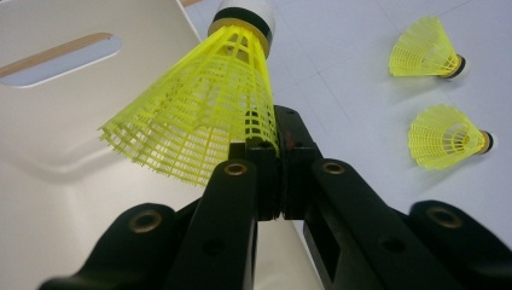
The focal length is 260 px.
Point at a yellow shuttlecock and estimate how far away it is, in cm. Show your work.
Location: (424, 56)
Endpoints: (426, 74), (429, 17)
Size in pixels = √((429 − 426)² + (74 − 17)²) = 57 px
Real size ≈ 5.8 cm
Depth = focal length × real size / size in pixels = 260 × 5.8 / 57 = 26.5 cm
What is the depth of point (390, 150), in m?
0.28
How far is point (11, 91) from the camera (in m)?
0.19
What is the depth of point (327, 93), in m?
0.30
